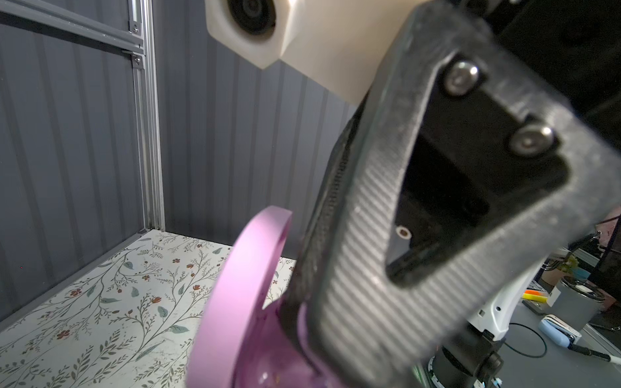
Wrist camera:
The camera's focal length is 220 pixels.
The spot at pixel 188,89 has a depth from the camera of 58cm.
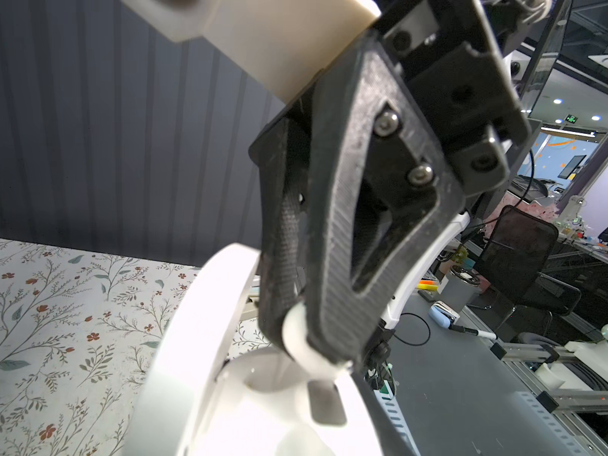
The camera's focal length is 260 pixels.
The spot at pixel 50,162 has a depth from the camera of 48cm.
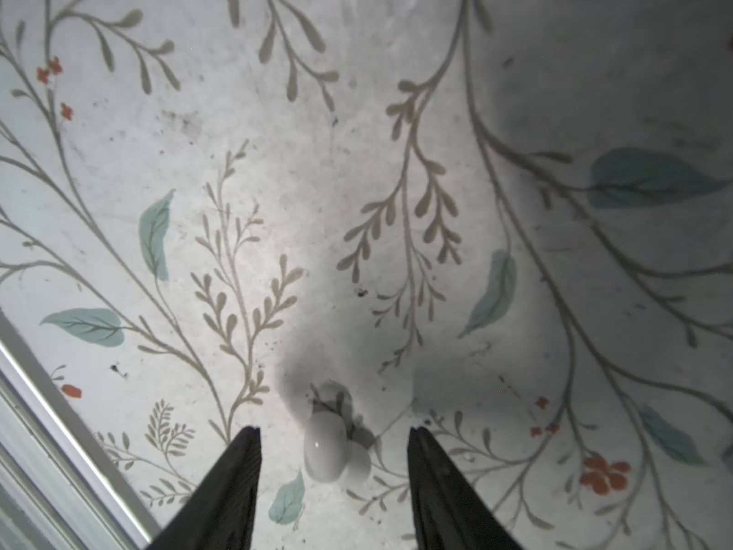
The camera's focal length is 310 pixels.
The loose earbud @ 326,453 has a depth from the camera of 10cm.
